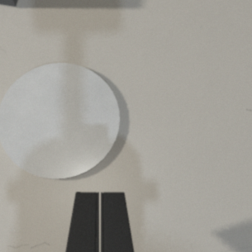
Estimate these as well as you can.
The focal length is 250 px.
the coaster at pixel 58,121 depth: 7 in
more remote of pixel 142,150 and pixel 226,69: pixel 226,69
front-most of pixel 75,2, pixel 137,241: pixel 137,241
